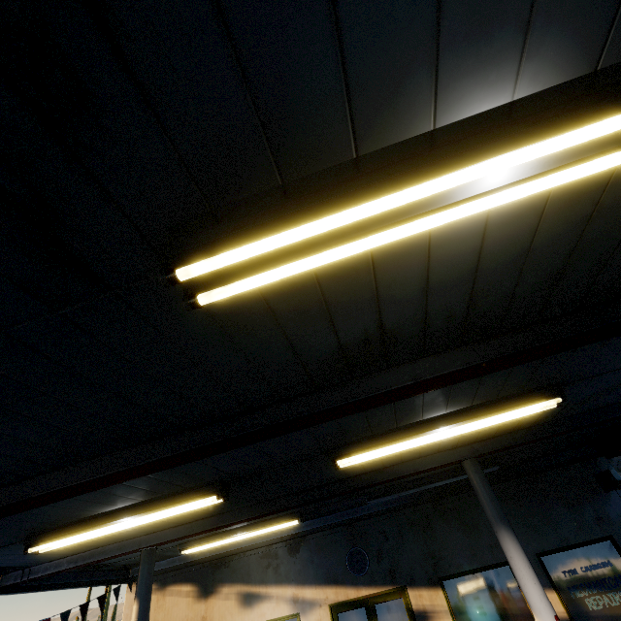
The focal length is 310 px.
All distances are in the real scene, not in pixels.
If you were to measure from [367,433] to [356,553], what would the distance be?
6.22 m

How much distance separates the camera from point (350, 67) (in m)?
1.07

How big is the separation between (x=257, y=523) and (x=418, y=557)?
4104 millimetres

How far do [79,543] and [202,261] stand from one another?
277 inches

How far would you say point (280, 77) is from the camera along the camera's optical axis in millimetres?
1051

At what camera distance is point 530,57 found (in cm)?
115

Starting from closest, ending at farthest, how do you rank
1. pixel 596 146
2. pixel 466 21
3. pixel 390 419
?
pixel 466 21 < pixel 596 146 < pixel 390 419

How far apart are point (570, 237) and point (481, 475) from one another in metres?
4.72

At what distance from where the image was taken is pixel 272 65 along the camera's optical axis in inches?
40.3

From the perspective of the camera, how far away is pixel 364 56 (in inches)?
41.4

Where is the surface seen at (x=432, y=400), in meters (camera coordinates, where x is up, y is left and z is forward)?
(-1.03, -1.40, 3.56)

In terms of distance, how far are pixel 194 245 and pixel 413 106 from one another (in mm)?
1043

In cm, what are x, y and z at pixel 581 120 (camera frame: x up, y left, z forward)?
(76, -109, 125)

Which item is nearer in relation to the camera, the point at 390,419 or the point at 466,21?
the point at 466,21

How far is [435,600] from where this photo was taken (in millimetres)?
7168

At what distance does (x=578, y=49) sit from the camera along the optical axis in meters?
1.16

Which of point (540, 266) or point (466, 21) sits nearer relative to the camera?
point (466, 21)

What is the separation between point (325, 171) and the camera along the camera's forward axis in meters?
1.32

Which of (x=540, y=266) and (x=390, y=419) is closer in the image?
(x=540, y=266)

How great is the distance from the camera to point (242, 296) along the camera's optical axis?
178cm

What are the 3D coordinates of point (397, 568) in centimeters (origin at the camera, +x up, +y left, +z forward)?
(-636, -214, 767)

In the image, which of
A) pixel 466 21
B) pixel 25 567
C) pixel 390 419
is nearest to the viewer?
pixel 466 21

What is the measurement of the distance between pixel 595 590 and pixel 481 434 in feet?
17.6
